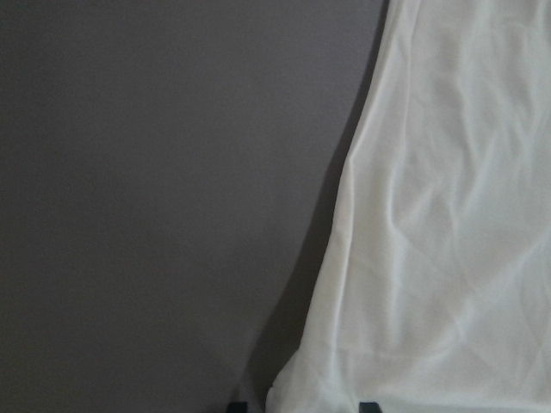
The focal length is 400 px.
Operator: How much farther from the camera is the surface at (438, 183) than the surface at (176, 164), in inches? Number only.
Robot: 1.3
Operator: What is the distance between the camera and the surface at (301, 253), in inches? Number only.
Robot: 6.5
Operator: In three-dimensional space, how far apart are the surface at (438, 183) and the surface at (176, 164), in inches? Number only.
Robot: 4.6
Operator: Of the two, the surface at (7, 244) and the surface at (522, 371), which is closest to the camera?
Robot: surface at (7, 244)
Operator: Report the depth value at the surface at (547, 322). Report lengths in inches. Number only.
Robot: 8.0
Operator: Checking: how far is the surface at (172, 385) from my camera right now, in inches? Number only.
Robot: 5.8
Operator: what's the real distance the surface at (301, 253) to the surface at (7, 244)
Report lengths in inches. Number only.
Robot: 4.2
